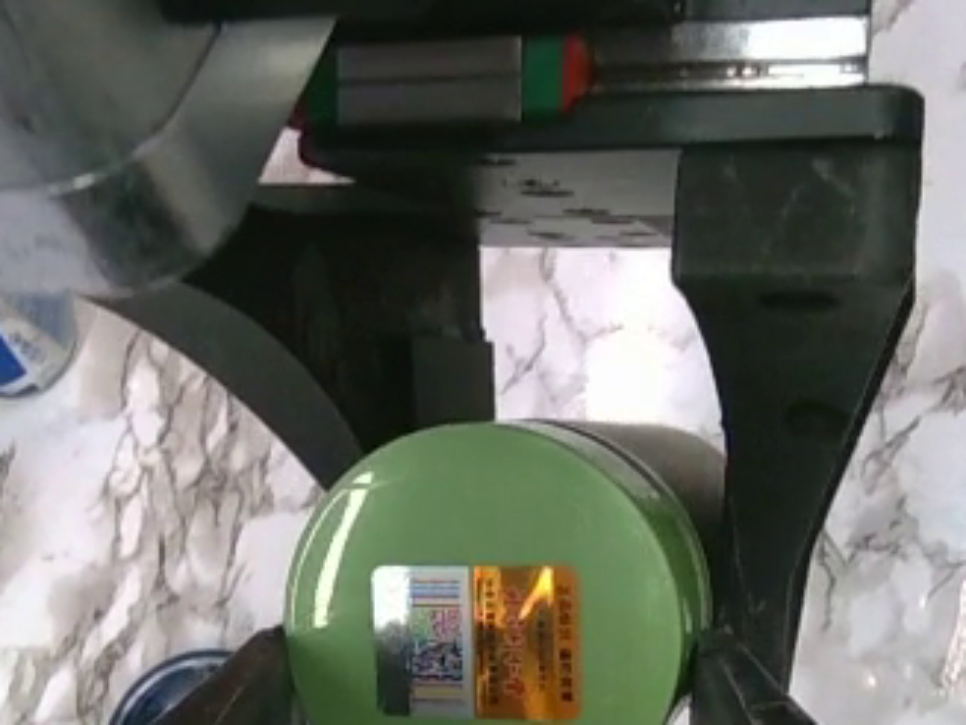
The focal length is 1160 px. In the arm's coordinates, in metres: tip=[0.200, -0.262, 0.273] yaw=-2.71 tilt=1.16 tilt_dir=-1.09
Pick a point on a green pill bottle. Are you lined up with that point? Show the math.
Green pill bottle: at (496, 611)
Where the gripper would land, going straight down: (503, 666)
Gap right in the picture ≈ 0.002 m
Gap up in the picture ≈ 0.004 m
Picture right, in the arm's axes = (cos(yaw), sin(yaw)) = (cos(-2.71), sin(-2.71)) = (-0.908, -0.418)
Picture up, in the arm's axes = (-sin(yaw), cos(yaw)) = (0.418, -0.908)
Move = gap right × picture right + gap up × picture up = 0.002 × (-0.908, -0.418) + 0.004 × (0.418, -0.908) = (0.000, -0.004) m
New position = tip + move = (0.200, -0.262) + (0.000, -0.004) = (0.200, -0.266) m
Length of the move = √(0.000² + (-0.004)²) = 0.004 m
Lined up (within 0.02 m)? 0.004 < 0.02, so yes
